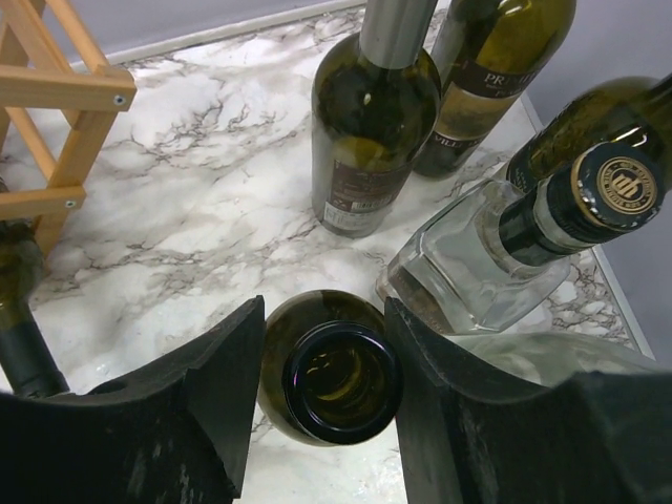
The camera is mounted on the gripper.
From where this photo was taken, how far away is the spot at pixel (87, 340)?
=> 36.4 centimetres.
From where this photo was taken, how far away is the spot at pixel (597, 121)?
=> 21.7 centimetres.
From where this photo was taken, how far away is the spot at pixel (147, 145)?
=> 41.0 centimetres.
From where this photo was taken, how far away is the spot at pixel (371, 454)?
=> 36.0 centimetres.
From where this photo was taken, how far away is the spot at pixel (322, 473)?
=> 35.4 centimetres.
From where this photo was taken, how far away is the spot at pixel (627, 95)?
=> 20.9 centimetres.
